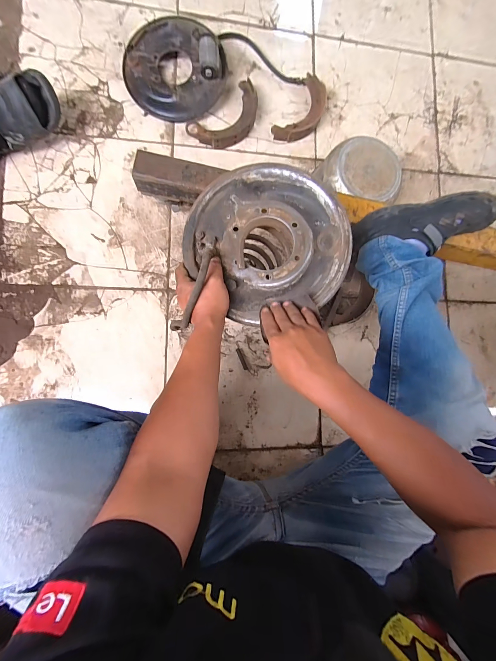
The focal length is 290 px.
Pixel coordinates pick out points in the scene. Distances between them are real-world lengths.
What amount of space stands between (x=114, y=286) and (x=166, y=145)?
0.411m

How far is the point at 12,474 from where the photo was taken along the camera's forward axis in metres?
0.209

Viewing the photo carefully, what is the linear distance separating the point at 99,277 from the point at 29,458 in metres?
0.597

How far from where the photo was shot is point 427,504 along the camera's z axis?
290mm

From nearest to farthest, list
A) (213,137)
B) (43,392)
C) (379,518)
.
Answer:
(379,518), (43,392), (213,137)

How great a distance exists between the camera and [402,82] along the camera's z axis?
888 millimetres

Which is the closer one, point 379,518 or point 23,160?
point 379,518

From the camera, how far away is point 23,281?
704 millimetres

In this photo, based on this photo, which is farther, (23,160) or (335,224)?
(23,160)

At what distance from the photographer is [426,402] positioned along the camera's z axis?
1.485 ft

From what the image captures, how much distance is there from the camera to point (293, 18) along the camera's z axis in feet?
2.797

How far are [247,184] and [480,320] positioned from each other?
0.822 m

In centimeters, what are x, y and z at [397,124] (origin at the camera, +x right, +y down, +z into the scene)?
(45.6, -63.0, 87.7)

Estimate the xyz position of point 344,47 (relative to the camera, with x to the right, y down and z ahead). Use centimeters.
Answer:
(29.3, -85.9, 87.2)

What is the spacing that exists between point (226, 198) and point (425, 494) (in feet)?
1.595

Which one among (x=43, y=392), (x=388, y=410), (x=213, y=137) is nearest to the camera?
(x=388, y=410)

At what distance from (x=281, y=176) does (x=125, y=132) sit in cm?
54.8

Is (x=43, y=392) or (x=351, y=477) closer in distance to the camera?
(x=351, y=477)

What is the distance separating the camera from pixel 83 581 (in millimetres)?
189

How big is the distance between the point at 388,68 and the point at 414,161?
0.988ft

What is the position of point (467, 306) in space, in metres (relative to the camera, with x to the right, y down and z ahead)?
(0.666, -0.072, 0.870)

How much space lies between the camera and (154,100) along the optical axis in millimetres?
759

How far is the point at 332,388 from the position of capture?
1.088ft
